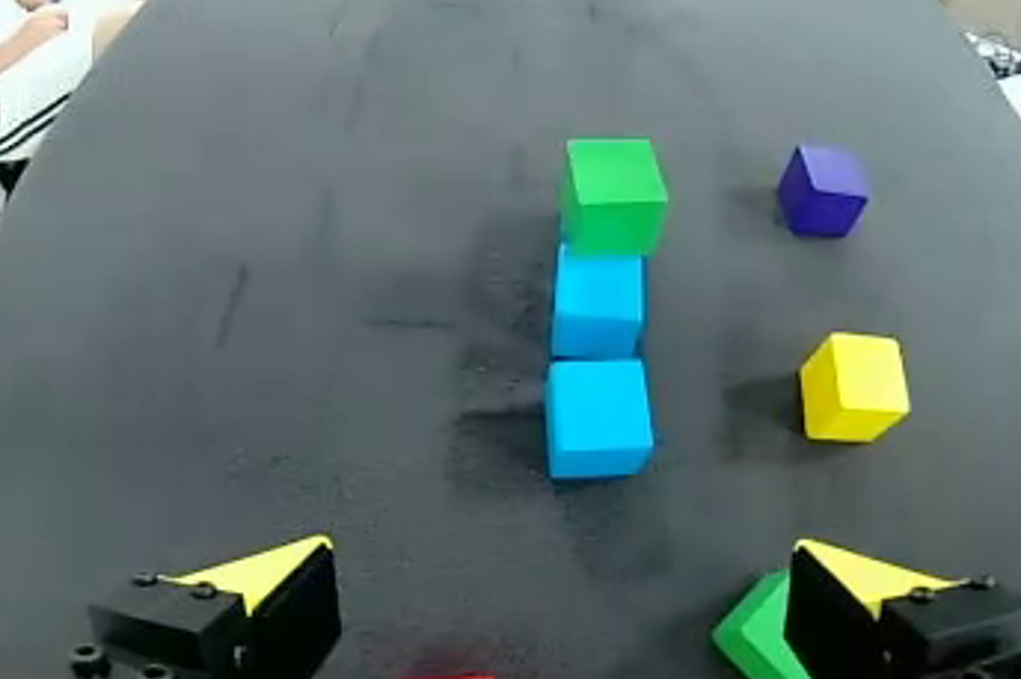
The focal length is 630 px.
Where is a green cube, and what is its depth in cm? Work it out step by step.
Pixel: (612, 176)
Edge pixels: (614, 140), (614, 256)
Size in pixels = 256 - 140 = 116 px
Actual size ≈ 4.1 cm
Distance = focal length × actual size / size in pixels = 630 × 4.1 / 116 = 22.3 cm
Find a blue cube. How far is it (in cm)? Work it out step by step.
Pixel: (595, 404)
Edge pixels: (546, 422), (647, 417)
Size in pixels = √((647 - 546)² + (422 - 417)²) = 101 px
Actual size ≈ 3.1 cm
Distance = focal length × actual size / size in pixels = 630 × 3.1 / 101 = 19.3 cm
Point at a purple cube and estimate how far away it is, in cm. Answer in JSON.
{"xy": [823, 182], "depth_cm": 25.6}
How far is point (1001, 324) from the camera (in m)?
0.264
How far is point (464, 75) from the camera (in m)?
0.319
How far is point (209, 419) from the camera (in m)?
0.207
